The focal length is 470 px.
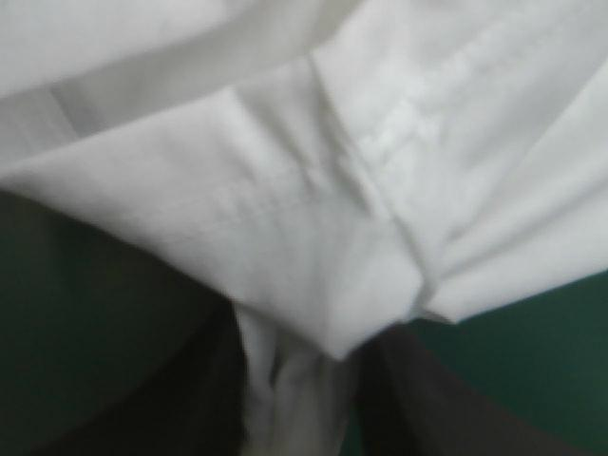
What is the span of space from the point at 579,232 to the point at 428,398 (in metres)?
0.076

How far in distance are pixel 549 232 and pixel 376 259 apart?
4.7 centimetres

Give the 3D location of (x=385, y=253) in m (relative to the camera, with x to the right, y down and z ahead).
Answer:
(0.021, 0.012, 0.117)

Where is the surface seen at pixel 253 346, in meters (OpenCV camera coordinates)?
(-0.012, 0.035, 0.115)

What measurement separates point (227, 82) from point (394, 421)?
77mm

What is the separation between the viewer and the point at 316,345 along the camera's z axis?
11.3cm

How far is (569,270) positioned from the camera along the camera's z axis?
0.408ft

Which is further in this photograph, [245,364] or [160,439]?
[245,364]

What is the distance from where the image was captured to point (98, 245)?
113mm

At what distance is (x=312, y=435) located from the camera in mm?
118

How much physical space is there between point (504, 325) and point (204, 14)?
10.8 cm

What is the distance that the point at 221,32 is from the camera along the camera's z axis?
0.345 feet

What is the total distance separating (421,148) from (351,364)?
0.180ft

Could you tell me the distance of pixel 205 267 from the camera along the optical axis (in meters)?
0.113

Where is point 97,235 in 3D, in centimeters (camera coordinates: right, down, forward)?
(-4.8, 0.7, 11.2)

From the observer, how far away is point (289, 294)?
11.3 cm

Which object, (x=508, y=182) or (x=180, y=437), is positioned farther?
(x=508, y=182)

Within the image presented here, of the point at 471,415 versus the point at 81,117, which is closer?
the point at 471,415

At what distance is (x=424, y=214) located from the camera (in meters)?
0.117

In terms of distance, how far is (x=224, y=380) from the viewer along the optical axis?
0.290 feet

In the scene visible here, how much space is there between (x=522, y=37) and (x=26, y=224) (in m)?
0.123
